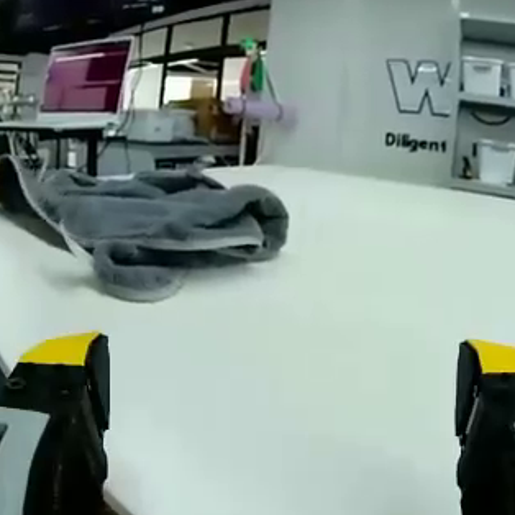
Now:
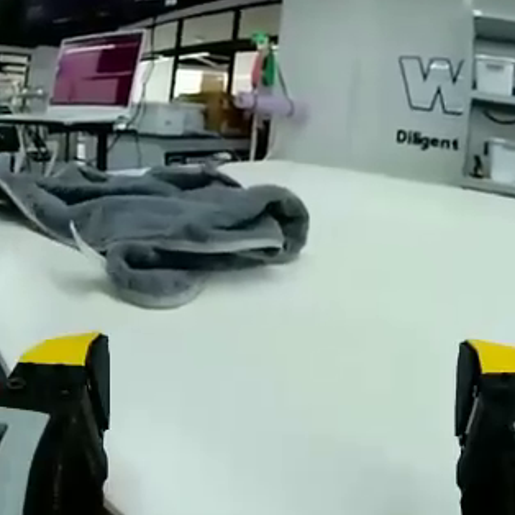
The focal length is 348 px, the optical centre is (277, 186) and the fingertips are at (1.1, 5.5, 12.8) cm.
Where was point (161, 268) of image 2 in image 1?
[144, 264]
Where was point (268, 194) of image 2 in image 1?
[247, 194]
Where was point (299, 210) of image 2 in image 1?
[277, 209]
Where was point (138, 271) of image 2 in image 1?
[122, 267]
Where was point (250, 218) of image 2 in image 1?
[230, 217]
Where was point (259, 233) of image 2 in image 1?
[239, 232]
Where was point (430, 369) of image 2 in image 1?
[424, 370]
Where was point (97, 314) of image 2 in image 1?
[86, 309]
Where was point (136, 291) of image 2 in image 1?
[120, 285]
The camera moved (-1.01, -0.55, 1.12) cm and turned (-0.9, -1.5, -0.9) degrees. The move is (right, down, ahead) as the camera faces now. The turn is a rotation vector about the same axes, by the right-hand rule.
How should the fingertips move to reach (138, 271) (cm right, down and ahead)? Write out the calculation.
In image 1: (122, 267)
Lens distortion: too large to triangulate
Depth by eye ≈ 23.7 cm
Right of the camera ≈ -10.2 cm
Down from the camera ≈ 6.3 cm
Offset = (right, down, depth) - fingertips = (-10.2, 6.3, 23.7) - (1.1, 5.5, 12.8) = (-11.3, 0.8, 10.9) cm
Between the fingers? no
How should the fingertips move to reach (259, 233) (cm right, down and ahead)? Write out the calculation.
In image 1: (239, 232)
Lens distortion: too large to triangulate
Depth by eye ≈ 29.4 cm
Right of the camera = (x - centre x) × depth / focal length = (259 - 277) × 29.4 / 348 = -1.5 cm
Down from the camera = (y - centre y) × depth / focal length = (233 - 186) × 29.4 / 348 = 4.0 cm
Offset = (right, down, depth) - fingertips = (-1.5, 4.0, 29.4) - (1.1, 5.5, 12.8) = (-2.6, -1.5, 16.6) cm
Between the fingers? no
